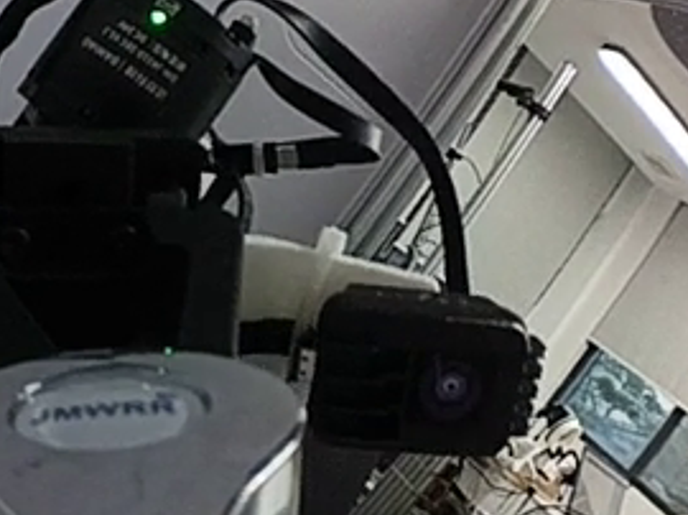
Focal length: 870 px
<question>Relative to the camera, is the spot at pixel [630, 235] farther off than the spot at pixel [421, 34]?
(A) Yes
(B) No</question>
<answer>A</answer>
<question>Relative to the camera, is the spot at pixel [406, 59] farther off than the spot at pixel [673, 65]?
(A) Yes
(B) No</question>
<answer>B</answer>
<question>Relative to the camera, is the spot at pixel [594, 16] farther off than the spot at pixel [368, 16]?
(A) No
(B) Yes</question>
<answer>B</answer>
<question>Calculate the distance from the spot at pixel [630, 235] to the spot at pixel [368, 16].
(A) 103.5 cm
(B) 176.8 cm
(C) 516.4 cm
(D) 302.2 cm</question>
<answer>C</answer>
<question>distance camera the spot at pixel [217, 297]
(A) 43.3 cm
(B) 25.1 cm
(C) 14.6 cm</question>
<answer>C</answer>
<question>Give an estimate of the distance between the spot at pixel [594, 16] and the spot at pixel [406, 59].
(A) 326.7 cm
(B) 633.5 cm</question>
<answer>A</answer>
